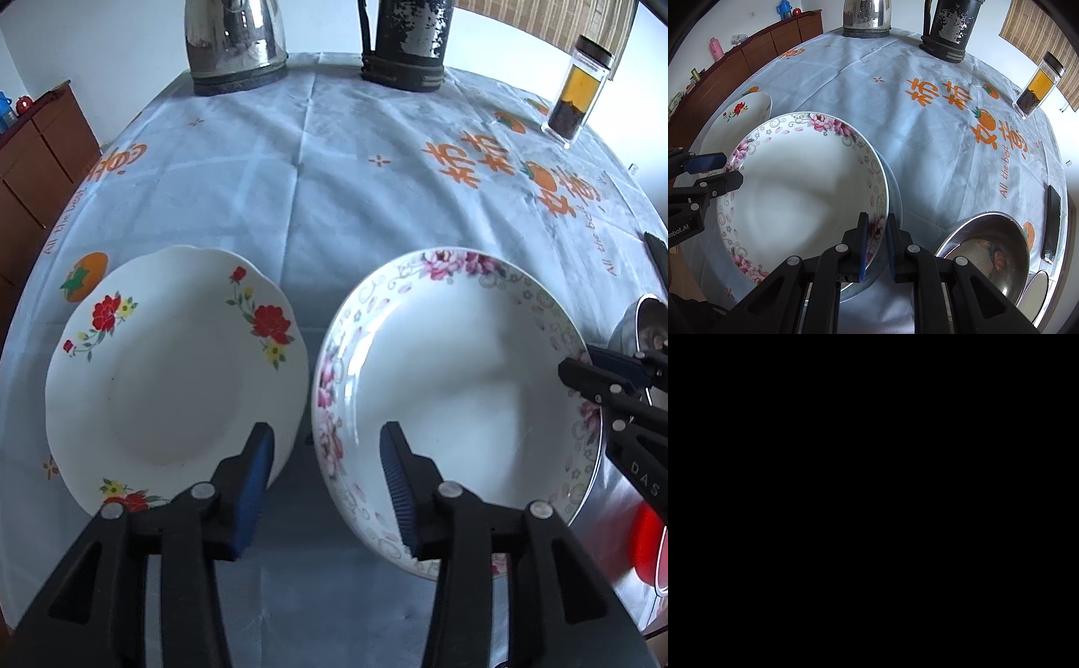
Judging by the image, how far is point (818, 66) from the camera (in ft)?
0.866

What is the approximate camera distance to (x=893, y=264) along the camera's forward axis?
7.0 cm

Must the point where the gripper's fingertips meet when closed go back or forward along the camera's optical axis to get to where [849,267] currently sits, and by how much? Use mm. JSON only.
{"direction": "back", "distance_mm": 62}

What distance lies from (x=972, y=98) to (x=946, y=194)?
0.226m

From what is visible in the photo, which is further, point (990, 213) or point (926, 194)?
point (926, 194)

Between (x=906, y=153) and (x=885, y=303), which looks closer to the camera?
(x=885, y=303)

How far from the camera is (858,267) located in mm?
67

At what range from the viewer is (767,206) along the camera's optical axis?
13.8cm

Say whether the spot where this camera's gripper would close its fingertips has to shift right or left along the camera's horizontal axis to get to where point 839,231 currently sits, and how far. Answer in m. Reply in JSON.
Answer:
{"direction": "left", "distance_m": 0.034}

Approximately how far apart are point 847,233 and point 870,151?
7.0 cm

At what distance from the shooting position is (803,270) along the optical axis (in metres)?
0.064

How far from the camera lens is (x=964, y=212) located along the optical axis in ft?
0.530

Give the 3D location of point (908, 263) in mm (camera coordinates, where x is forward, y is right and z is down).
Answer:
(70, 17, 44)

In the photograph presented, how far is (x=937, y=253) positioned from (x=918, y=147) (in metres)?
0.134

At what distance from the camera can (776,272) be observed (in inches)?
2.09

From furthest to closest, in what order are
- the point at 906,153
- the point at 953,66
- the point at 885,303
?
the point at 953,66 > the point at 906,153 > the point at 885,303

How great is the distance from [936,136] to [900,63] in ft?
0.672

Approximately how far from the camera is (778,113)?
207 mm

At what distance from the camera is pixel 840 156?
151 millimetres

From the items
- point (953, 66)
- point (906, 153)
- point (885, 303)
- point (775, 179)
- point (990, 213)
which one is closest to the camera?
point (990, 213)

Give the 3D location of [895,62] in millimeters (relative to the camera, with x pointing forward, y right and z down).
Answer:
(276, 45, -249)

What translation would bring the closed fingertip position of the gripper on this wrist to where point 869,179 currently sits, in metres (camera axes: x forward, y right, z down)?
(0.007, -0.006, -0.034)

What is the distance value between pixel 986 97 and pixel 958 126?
0.554 ft

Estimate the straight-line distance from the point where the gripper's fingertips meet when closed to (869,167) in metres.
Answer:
0.046

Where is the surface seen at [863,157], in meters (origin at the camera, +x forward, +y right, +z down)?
(0.139, -0.010, -0.017)

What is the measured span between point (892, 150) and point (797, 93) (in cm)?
20.0

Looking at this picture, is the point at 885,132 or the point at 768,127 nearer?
the point at 768,127
